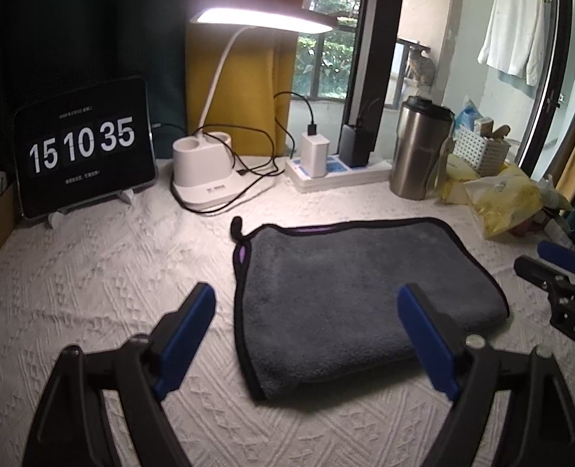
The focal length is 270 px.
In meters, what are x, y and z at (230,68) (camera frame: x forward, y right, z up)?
(0.316, -0.083, 0.227)

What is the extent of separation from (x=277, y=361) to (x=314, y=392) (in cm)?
4.3

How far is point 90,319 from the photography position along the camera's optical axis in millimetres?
203

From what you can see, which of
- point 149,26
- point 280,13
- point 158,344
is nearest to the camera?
point 158,344

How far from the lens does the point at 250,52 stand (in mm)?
302

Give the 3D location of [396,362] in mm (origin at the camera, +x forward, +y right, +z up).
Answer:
(205, 95, -117)

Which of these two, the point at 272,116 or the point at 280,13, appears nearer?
the point at 280,13

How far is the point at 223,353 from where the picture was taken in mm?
207

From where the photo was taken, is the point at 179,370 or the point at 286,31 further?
the point at 286,31

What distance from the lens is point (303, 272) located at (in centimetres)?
27.1

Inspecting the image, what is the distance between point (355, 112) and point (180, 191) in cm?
41.2

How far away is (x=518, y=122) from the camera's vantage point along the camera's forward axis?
48.73 inches

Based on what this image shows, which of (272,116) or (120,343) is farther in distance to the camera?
(272,116)

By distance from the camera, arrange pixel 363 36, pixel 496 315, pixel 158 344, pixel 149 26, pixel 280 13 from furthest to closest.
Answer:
pixel 363 36
pixel 149 26
pixel 496 315
pixel 280 13
pixel 158 344

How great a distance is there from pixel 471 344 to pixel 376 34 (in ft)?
1.878

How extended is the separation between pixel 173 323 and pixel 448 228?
35.4 cm

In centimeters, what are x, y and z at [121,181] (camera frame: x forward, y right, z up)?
(34.4, -25.4, 7.4)

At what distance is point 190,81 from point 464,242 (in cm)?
47.5

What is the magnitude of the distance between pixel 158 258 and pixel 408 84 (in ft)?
7.572

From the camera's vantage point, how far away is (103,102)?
0.988ft

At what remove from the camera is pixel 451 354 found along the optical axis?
0.064m

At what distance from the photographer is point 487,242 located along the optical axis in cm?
33.4

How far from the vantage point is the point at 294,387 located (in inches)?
7.01
